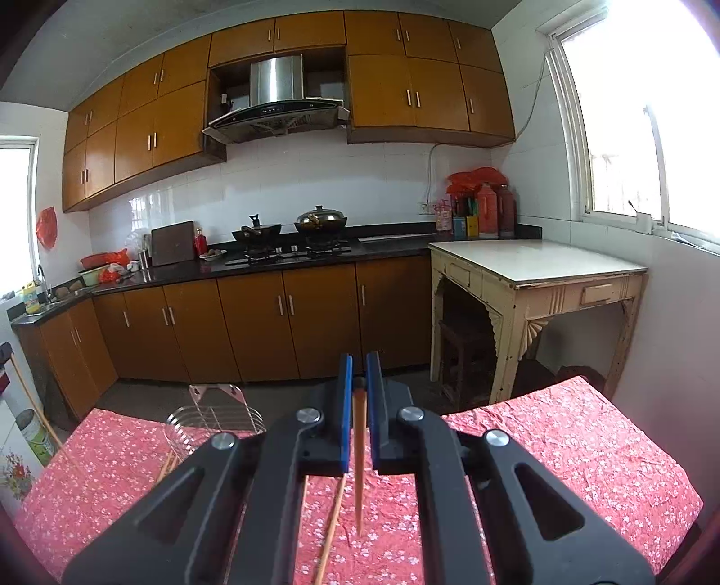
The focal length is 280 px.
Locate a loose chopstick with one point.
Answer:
[331, 531]

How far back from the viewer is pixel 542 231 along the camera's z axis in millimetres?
1421

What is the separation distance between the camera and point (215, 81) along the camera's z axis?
4.117 feet

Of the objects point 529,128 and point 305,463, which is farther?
point 529,128

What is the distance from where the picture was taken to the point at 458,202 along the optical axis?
5.833 feet

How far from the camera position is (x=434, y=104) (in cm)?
135.3

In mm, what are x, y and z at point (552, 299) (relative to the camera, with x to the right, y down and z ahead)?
(556, 16, 656)

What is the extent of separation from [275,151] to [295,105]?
519mm

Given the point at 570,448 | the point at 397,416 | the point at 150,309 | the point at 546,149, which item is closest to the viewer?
the point at 397,416

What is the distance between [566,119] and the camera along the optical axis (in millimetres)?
969

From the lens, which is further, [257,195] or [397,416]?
[257,195]

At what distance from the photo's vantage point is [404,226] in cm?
191.2

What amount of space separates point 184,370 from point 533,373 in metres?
2.212

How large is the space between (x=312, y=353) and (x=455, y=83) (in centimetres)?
191.3

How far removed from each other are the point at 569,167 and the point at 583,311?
793 millimetres

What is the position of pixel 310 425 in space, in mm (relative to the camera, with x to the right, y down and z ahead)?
(-14, 39, 74)

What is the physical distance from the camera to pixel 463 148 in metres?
1.794

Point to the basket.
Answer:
(212,421)

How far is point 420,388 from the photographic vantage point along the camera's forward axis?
1.481 m
